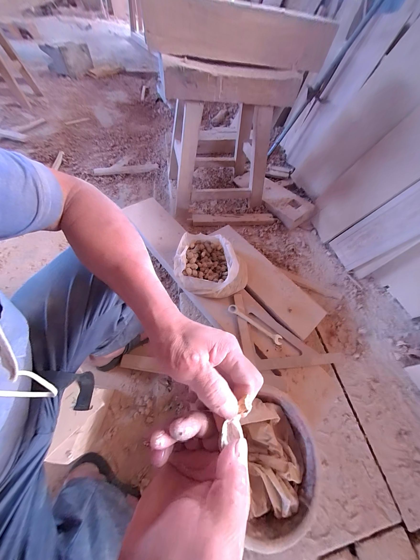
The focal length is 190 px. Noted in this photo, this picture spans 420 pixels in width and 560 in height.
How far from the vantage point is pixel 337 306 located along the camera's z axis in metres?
0.735

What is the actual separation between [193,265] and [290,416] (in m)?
0.473

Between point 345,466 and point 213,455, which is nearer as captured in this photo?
point 213,455

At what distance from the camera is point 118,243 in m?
0.243

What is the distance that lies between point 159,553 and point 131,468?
0.557 metres

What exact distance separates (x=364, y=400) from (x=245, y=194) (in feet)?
3.032

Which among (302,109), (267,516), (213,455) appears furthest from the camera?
(302,109)

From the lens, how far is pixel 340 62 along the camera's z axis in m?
0.922

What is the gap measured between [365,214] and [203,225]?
0.681 metres

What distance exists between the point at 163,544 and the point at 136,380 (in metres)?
0.574

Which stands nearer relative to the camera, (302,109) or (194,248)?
(194,248)

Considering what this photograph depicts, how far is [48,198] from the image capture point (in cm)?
22.8

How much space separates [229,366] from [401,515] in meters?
0.718

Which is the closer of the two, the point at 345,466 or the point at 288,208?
the point at 345,466

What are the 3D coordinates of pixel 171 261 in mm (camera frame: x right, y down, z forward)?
(-139, -69, 684)

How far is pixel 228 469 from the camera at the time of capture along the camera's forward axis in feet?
0.474

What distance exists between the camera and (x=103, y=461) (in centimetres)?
52.0

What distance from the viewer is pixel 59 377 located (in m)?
0.344

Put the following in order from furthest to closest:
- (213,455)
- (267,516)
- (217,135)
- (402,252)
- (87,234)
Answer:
(217,135) → (402,252) → (267,516) → (87,234) → (213,455)

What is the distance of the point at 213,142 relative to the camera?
1314 millimetres

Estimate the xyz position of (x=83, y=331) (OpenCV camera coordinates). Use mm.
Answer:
(-237, 97, 352)

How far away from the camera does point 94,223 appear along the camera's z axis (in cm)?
24.3

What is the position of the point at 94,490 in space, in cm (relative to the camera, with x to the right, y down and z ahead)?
(-25.5, 46.4, 41.4)
